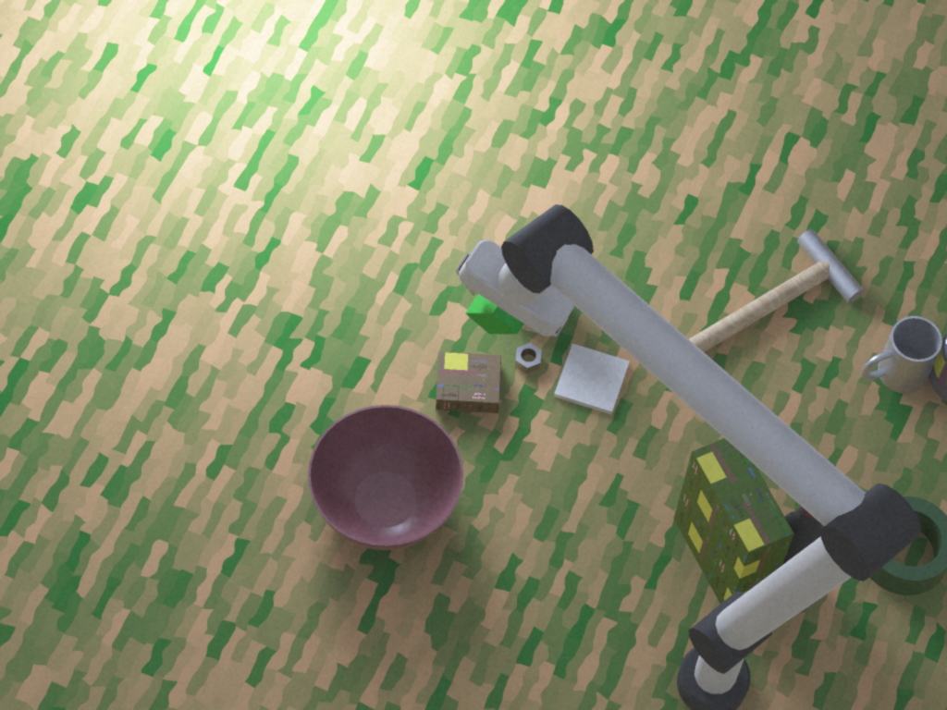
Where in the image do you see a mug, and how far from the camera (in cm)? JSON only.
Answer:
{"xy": [906, 355], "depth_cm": 317.3}

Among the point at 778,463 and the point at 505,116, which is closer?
the point at 778,463

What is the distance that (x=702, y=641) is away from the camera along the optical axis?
2.79m

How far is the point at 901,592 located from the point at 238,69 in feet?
3.76

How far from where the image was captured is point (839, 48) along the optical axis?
11.163 ft

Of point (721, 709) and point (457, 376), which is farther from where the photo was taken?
point (457, 376)

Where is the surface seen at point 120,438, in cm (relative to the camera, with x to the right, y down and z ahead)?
(-44.7, 10.6, 307.8)

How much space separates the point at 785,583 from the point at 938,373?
68.4cm

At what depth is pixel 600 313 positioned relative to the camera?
2.48 metres

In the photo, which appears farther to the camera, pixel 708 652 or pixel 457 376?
pixel 457 376

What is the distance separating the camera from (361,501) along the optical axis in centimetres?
304.6

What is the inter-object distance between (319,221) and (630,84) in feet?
1.58

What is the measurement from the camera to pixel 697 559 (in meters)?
3.02

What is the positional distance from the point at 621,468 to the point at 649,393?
0.376 feet

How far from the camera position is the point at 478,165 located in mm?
3290

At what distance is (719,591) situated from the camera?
9.792 ft

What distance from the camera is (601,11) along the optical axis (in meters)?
3.42

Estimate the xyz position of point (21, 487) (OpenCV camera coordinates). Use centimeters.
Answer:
(-56.5, 16.6, 304.1)
